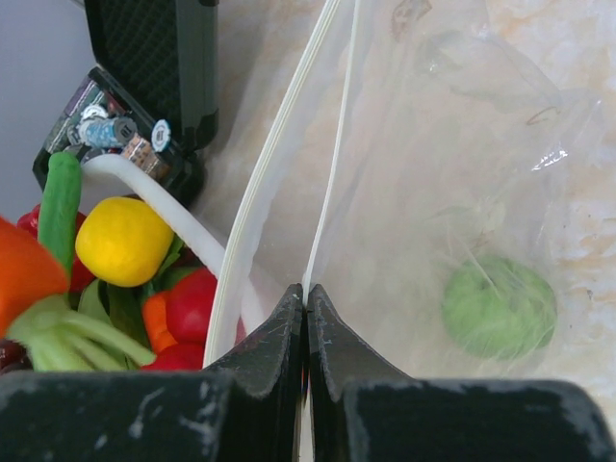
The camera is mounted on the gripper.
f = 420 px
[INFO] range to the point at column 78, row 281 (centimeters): 41.4
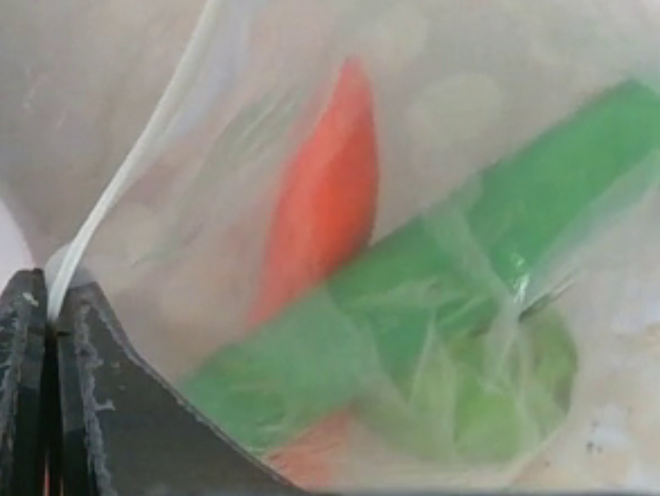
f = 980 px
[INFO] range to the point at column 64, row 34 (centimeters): 44.6
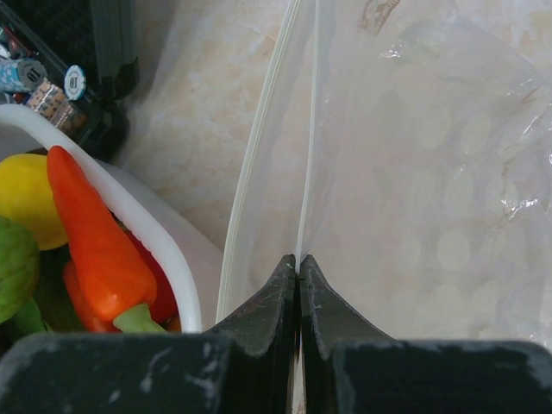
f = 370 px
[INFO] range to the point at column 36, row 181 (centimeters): 29.2
